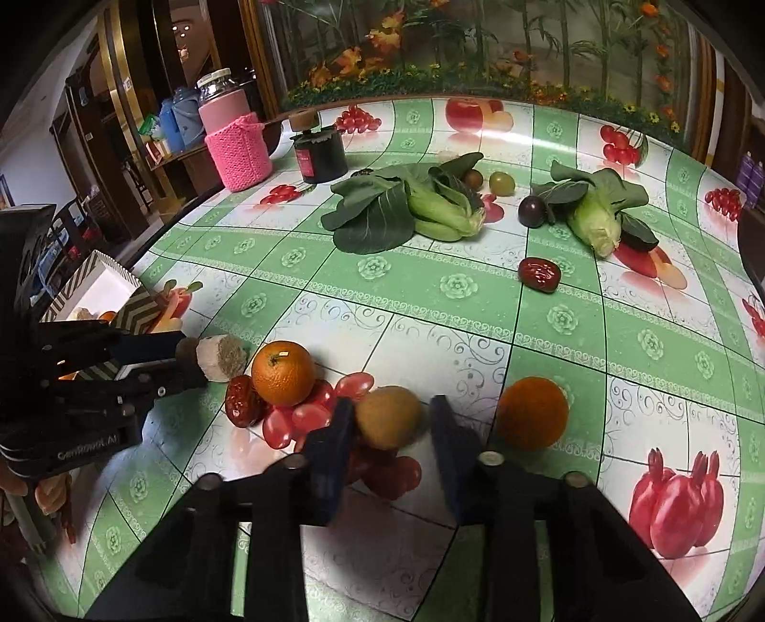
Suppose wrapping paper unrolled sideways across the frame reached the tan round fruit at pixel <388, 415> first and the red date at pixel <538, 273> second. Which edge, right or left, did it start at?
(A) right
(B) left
B
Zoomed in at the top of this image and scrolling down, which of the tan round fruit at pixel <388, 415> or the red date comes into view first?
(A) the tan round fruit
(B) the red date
B
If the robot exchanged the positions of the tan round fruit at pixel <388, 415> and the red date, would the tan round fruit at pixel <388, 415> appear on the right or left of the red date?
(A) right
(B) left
A
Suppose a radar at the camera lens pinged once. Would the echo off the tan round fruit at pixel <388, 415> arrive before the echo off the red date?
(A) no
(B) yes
B
